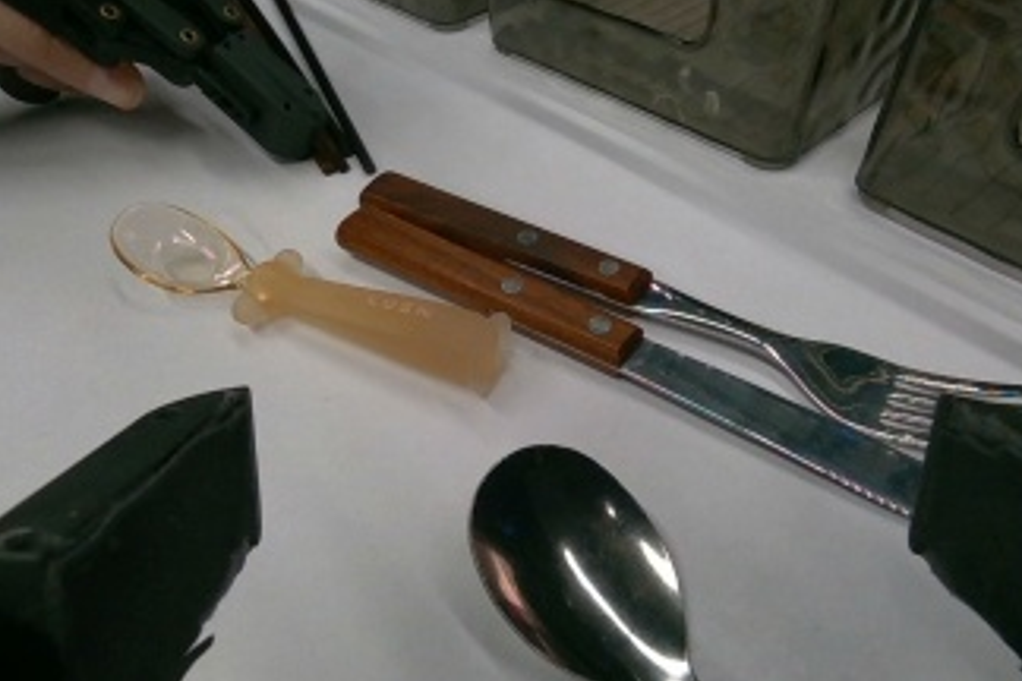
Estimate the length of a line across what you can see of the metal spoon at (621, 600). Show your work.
Actual size: about 3.1 cm
Opposite edges: (530, 646), (674, 574)
Apparent size = sqrt((674 - 530)^2 + (646 - 574)^2) = 161 px
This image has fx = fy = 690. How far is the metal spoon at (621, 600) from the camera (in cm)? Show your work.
Distance from the camera = focal length * actual size / apparent size = 690 * 3.1 / 161 = 13.3 cm
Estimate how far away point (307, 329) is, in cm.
19.3
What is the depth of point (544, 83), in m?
0.273
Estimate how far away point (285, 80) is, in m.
0.233
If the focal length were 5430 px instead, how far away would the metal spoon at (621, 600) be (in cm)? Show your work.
Distance from the camera = focal length * actual size / apparent size = 5430 * 3.1 / 161 = 104.6 cm
